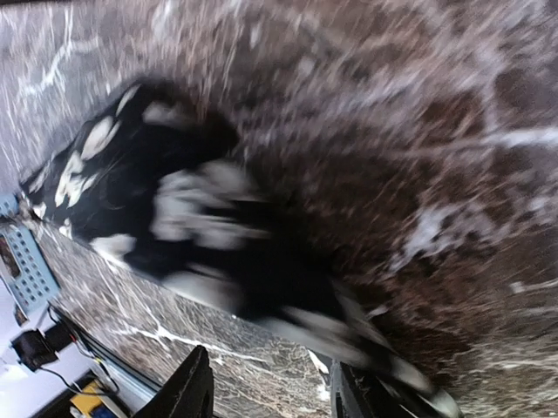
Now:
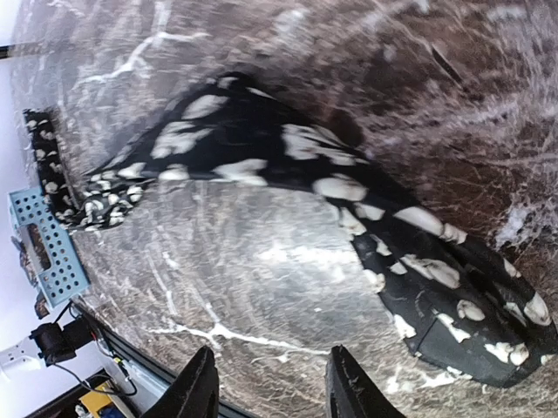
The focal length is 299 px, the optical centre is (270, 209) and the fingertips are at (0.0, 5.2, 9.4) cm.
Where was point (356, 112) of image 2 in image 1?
[228, 108]
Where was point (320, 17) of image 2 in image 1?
[188, 7]
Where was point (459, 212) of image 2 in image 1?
[354, 218]
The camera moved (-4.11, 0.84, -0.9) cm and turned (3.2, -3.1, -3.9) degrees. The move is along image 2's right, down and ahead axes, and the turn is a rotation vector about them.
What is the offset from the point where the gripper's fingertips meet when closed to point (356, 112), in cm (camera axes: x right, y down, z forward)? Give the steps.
Same point in image 1: (228, 108)
Lens distortion: small
Corrected for the turn = (228, 108) rotated by (-3.2, 3.1, 3.9) degrees = (251, 125)
Disparity in x = 251 - 356 = -105 px
Pixels from centre = 251 - 270 = -19 px
Depth = (focal length * move right - pixels from centre * move ahead) / disparity = (299 * (-4.11) - (-19) * (-0.9)) / (-105) = (-1228.89 - 17.1) / (-105) = -1245.99 / (-105) = 11.9 cm
Right of the camera ~ 3.6 cm
Down from the camera ~ -4.1 cm
Offset = (right, down, depth) - fingertips = (3.6, -4.1, 11.9) - (0.0, 5.2, 9.4) = (3.6, -9.3, 2.5) cm
Would closing now pinch that exact spot? no
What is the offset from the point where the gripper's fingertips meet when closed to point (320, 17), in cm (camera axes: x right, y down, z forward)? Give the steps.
Same point in image 1: (188, 7)
Lens distortion: too large to triangulate
Depth ~ 10.5 cm
Right of the camera ~ 2.0 cm
Down from the camera ~ -7.9 cm
Offset = (right, down, depth) - fingertips = (2.0, -7.9, 10.5) - (0.0, 5.2, 9.4) = (2.0, -13.1, 1.1) cm
Would closing now pinch that exact spot? no
